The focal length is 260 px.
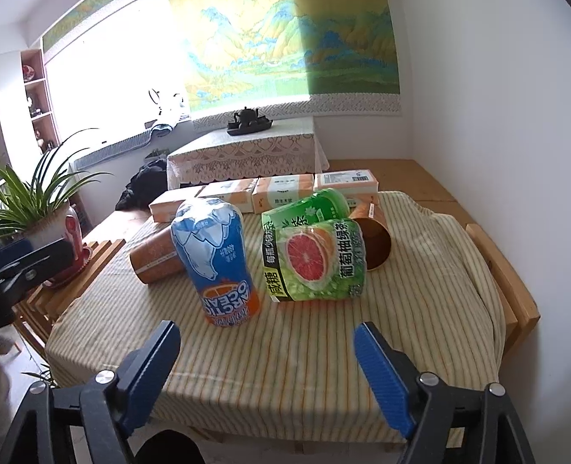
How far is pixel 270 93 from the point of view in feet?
5.255

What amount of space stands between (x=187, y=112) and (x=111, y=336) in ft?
6.337

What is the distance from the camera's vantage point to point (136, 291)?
332 millimetres

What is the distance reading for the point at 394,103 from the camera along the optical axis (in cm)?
154.0

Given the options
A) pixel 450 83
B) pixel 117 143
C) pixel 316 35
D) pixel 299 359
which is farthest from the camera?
pixel 117 143

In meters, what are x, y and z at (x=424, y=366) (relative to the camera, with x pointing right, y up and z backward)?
(0.130, -0.118, -0.191)

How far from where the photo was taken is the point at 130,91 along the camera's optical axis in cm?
187.6

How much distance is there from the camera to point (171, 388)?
201 mm

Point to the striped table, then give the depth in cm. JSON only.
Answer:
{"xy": [307, 342], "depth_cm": 24.1}

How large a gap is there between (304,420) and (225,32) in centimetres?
197.6

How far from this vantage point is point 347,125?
1.671 m

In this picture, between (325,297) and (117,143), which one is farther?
(117,143)

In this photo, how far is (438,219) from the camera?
1.450ft

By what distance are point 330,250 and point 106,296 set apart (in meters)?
0.338

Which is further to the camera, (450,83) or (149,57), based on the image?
(149,57)

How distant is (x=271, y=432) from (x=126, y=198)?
1.737 m

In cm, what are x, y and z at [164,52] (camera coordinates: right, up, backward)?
(-94.3, 150.4, -159.9)

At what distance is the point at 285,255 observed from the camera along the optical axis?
0.823 feet
